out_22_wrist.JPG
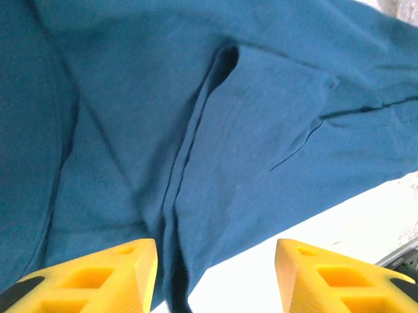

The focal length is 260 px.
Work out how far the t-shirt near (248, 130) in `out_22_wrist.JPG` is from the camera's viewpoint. 19.2 cm
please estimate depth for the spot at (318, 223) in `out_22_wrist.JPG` 27.4 cm
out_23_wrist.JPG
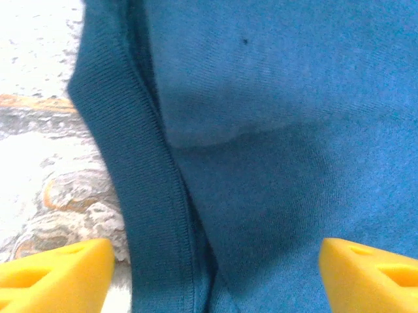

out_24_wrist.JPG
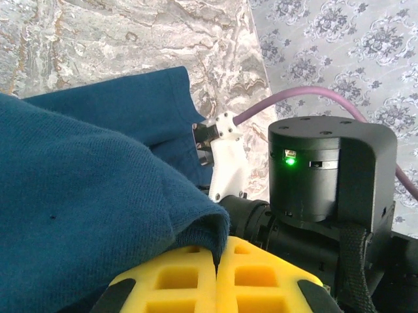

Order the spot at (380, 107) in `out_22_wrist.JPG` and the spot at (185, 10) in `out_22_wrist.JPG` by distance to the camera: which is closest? The spot at (185, 10) in `out_22_wrist.JPG`
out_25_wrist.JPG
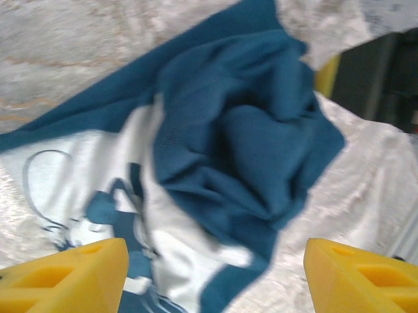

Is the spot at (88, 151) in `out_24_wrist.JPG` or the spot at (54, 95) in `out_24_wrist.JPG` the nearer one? The spot at (88, 151) in `out_24_wrist.JPG`
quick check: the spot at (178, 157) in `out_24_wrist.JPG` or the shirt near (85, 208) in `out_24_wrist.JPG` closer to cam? The shirt near (85, 208) in `out_24_wrist.JPG`
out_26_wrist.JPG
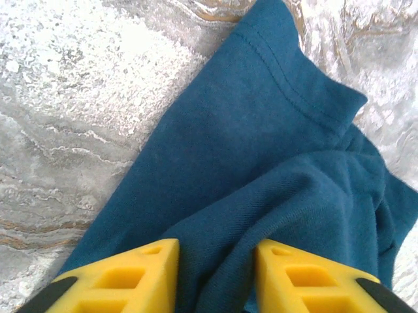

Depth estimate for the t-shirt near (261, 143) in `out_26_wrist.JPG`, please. 13.3 cm
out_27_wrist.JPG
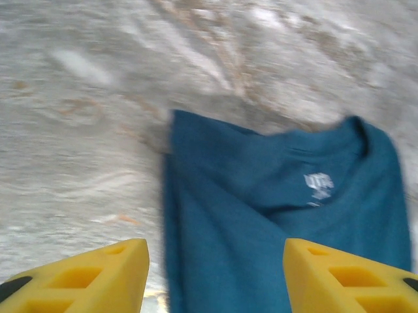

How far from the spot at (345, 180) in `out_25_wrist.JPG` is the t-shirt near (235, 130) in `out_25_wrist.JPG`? 22.2 cm
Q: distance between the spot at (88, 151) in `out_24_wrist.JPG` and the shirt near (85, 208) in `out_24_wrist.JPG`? 1.8 cm
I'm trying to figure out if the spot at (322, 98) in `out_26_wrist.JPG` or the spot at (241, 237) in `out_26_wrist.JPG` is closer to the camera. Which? The spot at (241, 237) in `out_26_wrist.JPG`
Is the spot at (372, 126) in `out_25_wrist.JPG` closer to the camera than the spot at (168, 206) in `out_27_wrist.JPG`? No
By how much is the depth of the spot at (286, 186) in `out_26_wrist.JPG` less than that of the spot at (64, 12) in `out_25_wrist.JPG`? 9.2 cm
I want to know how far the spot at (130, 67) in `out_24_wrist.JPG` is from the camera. 29.3 cm
